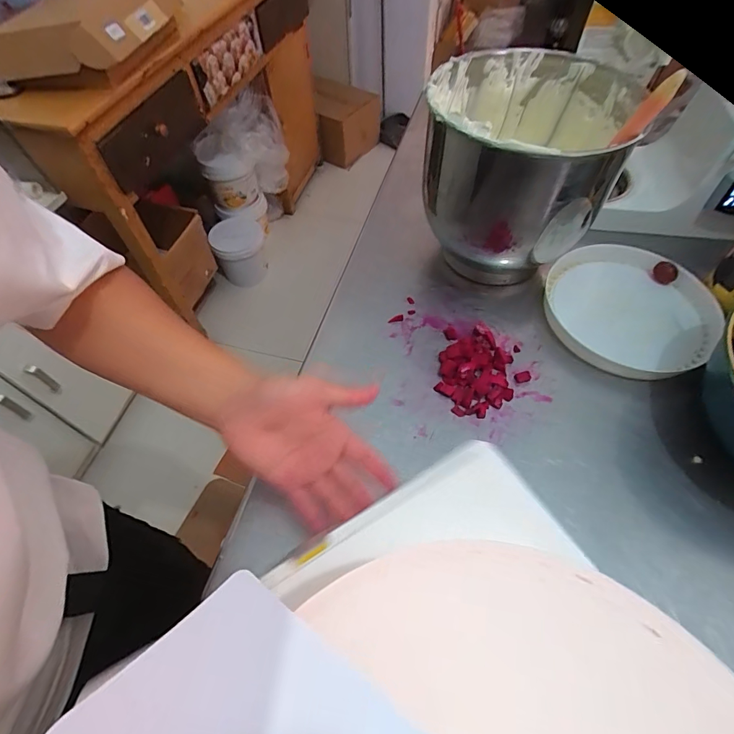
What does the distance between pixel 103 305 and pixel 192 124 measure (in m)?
1.021

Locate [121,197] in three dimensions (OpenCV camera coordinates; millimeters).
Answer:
(-537, -370, 906)

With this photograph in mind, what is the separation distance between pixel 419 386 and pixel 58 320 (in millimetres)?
344

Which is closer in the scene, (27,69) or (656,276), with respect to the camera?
(656,276)

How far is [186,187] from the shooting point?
153.2 cm

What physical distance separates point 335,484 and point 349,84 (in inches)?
68.80

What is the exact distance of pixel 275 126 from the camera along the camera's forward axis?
1351 millimetres

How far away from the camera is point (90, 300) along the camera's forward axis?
11.74 inches

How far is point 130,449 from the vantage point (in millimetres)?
1286

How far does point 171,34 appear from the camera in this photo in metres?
0.979

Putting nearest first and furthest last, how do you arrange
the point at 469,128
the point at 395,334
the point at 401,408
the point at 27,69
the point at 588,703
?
1. the point at 588,703
2. the point at 469,128
3. the point at 401,408
4. the point at 395,334
5. the point at 27,69

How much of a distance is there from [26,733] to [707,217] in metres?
0.912

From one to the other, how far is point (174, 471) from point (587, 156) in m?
1.339

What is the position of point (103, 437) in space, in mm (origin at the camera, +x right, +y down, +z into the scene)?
(-799, 215, 1254)

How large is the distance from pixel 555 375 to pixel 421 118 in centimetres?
58.9

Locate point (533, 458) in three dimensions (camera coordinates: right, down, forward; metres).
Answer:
(0.177, 0.097, 0.440)

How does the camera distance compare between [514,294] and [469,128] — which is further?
[514,294]

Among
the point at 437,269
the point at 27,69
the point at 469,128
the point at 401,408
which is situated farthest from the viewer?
the point at 27,69

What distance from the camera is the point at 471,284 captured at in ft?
1.877

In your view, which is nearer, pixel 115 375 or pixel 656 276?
pixel 115 375

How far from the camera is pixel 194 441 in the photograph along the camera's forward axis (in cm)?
129.5

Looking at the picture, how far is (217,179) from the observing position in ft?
4.665

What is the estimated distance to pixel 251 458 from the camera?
1.076 feet
